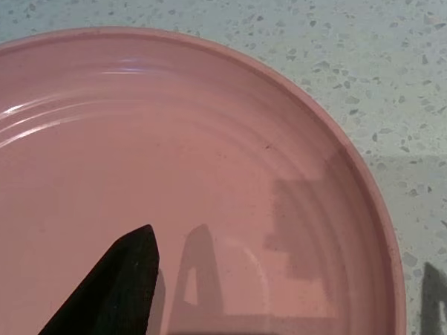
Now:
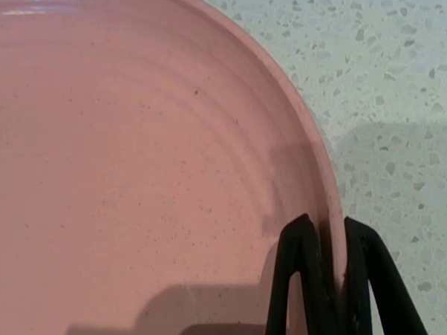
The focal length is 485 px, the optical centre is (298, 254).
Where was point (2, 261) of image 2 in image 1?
[11, 329]
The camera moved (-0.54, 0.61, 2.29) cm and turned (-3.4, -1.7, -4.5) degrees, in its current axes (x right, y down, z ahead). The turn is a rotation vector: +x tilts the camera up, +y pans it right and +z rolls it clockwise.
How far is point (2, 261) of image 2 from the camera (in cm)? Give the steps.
Match in image 1: (11, 329)
Lens distortion: small
Without the rotation = (11, 329) rotated by (3.4, 1.7, 4.5) degrees = (28, 277)
Parallax in x = 28 - 2 = 26 px
Pixels from centre = 28 - 298 = -270 px
Depth = (focal length · move right - pixels from centre · move ahead) / parallax = (485 · (-0.54) - (-270) · 2.29) / 26 = (-261.9 - (-618.3)) / 26 = 356.4 / 26 = 13.7 cm
